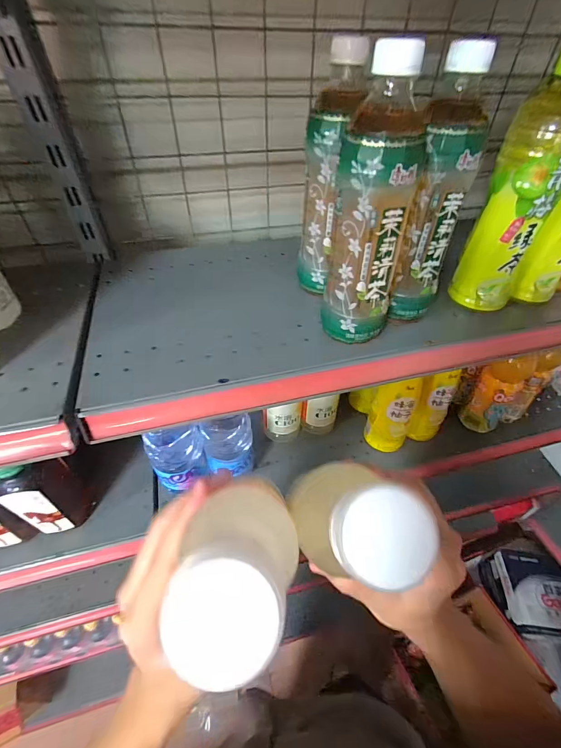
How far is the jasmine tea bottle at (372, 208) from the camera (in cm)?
28.6
